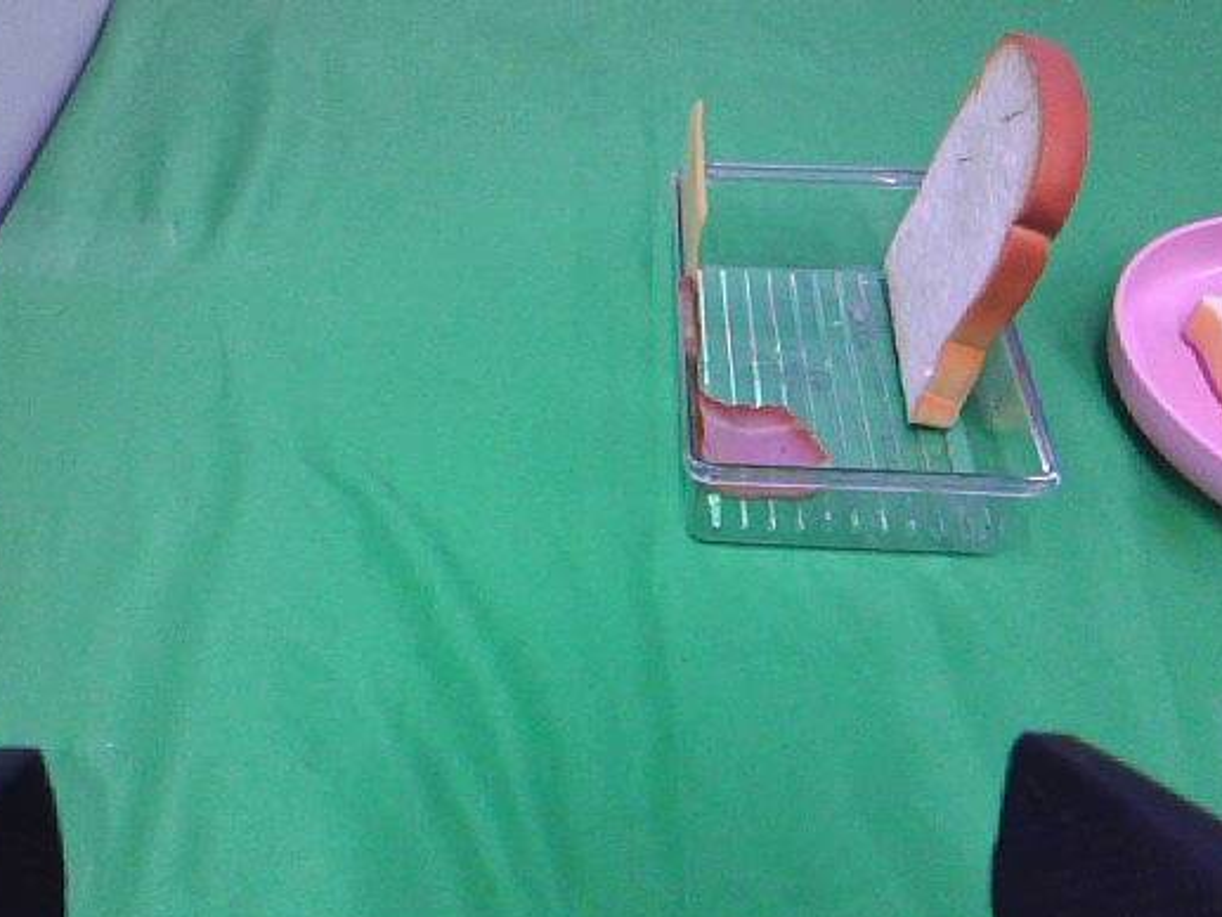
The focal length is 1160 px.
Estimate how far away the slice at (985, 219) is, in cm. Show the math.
Real size ≈ 13.6 cm
Edges: (903, 379), (1069, 58)
Size in pixels = √((1069 − 903)² + (379 − 58)²) = 361 px
Distance from the camera = focal length × real size / size in pixels = 1160 × 13.6 / 361 = 43.7 cm
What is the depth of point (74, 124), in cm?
63.9
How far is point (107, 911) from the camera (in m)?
0.362
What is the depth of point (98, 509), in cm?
46.6
